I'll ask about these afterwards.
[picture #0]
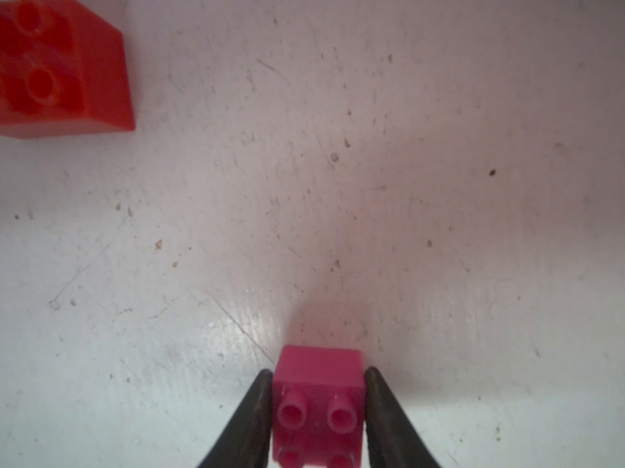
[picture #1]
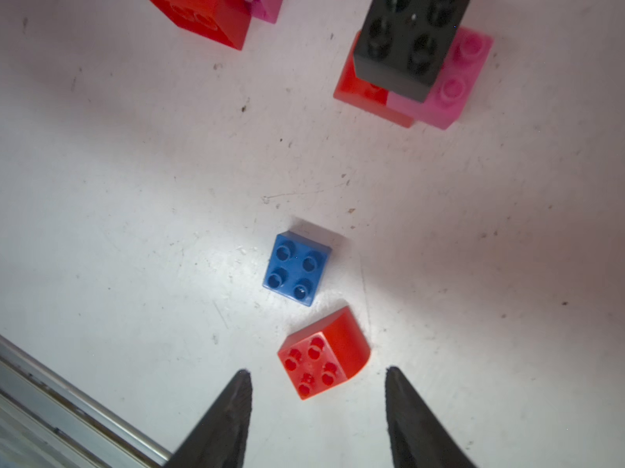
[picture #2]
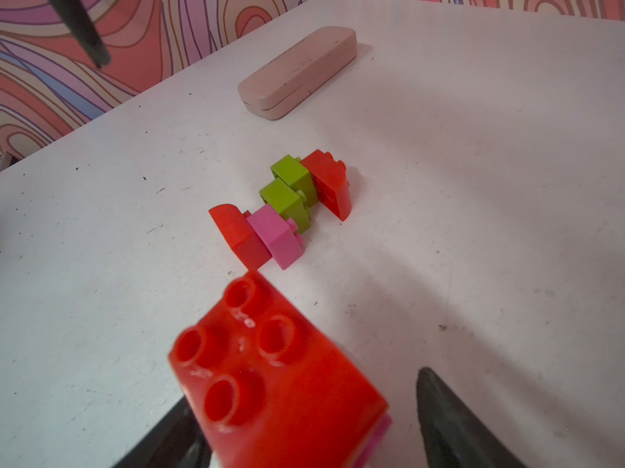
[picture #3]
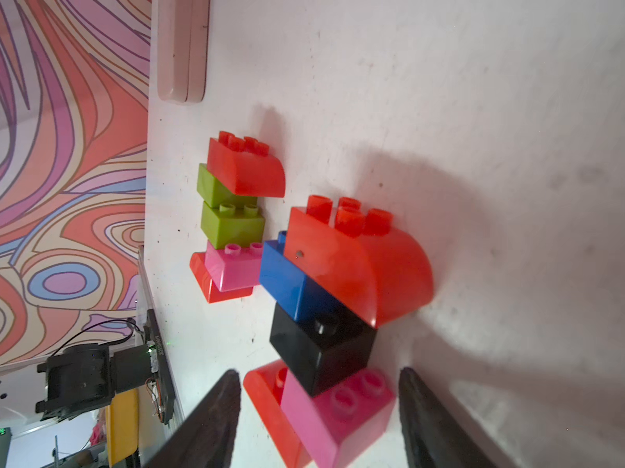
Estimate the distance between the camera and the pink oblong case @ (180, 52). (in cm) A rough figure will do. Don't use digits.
Twenty-five centimetres
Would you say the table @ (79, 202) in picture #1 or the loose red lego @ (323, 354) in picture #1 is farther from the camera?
The table
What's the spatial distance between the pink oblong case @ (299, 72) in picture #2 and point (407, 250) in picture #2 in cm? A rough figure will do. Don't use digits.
Twenty-five centimetres
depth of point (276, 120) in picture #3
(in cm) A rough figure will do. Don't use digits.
Seventeen centimetres
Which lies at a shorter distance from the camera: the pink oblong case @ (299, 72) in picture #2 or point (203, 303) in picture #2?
Point (203, 303) in picture #2
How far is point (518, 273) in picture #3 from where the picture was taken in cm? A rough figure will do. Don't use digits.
Seven centimetres
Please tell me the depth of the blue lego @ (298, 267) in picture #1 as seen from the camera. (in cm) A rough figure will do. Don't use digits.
Fifteen centimetres
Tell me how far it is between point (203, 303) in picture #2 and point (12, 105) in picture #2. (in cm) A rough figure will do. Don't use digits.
Fifty-eight centimetres
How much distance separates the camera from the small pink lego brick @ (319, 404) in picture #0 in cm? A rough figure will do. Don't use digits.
Eight centimetres
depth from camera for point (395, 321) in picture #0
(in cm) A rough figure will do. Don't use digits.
Eleven centimetres
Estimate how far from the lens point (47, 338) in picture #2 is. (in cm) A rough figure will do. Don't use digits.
Twenty-two centimetres
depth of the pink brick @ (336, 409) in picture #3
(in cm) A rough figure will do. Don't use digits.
Nine centimetres
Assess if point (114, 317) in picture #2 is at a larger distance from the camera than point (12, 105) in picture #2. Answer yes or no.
No
